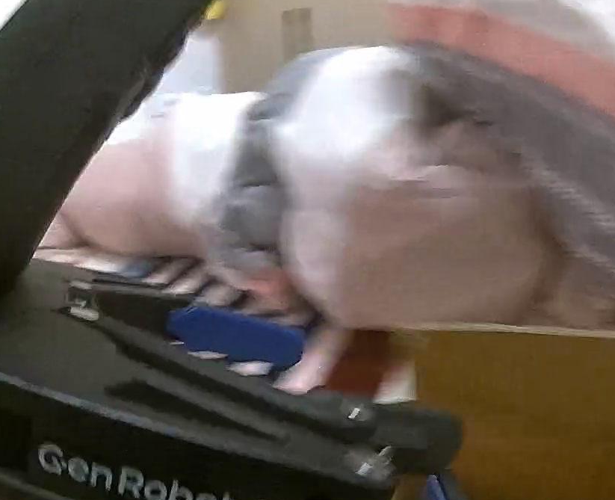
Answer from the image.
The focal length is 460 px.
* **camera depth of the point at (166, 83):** 74 inches.
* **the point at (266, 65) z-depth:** 84 inches.
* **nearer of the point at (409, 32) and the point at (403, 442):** The point at (403, 442).
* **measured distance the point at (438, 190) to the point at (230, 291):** 15 inches.
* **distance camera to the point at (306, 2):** 76 inches.
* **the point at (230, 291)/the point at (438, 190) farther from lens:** The point at (230, 291).
